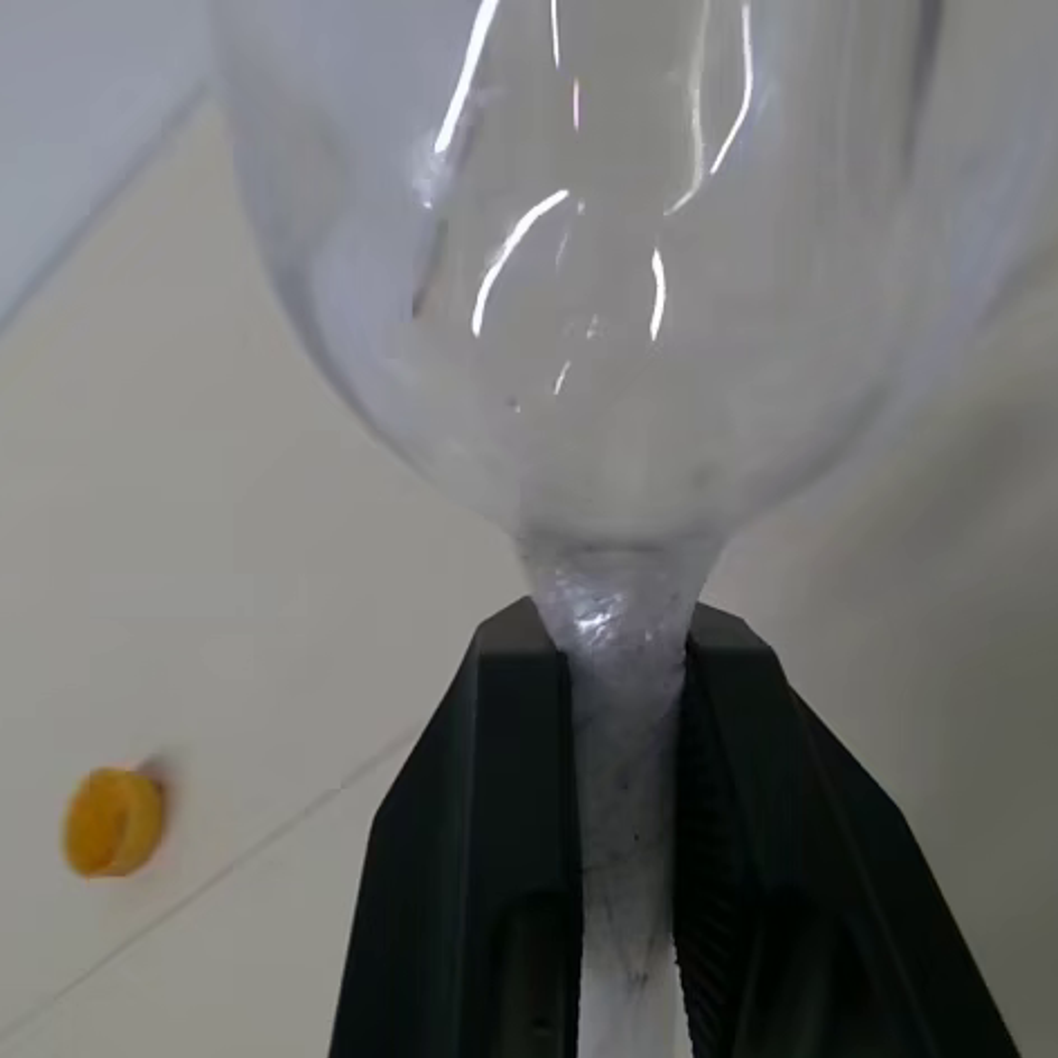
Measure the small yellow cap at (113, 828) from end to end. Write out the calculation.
Physical size ≈ 3.0 cm
Edge pixels: (113, 769), (113, 875)
Size in pixels = 875 - 769 = 106 px
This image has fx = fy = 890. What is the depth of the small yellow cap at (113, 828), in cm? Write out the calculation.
Depth = focal length × physical size / size in pixels = 890 × 3.0 / 106 = 25.2 cm
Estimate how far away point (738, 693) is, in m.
0.071
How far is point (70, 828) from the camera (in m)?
0.265
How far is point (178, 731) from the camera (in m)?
0.268
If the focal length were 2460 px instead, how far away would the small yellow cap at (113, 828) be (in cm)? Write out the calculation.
Depth = focal length × physical size / size in pixels = 2460 × 3.0 / 106 = 69.6 cm
